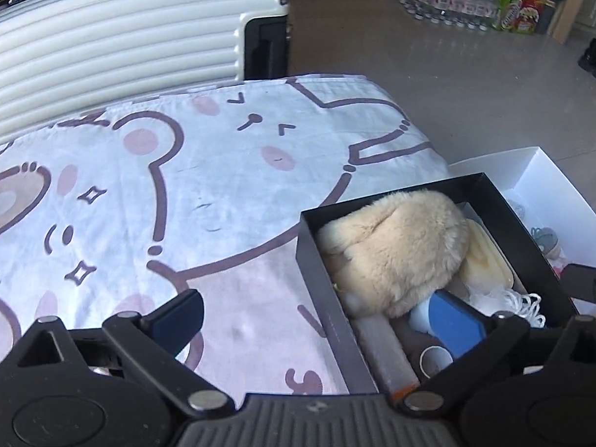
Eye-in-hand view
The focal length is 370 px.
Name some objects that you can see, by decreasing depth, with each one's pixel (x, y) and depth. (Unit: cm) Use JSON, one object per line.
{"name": "black open box", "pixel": [477, 191], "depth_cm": 35.9}
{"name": "white cable", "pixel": [527, 306], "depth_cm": 28.1}
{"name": "beige plush toy", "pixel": [386, 256], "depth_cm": 26.7}

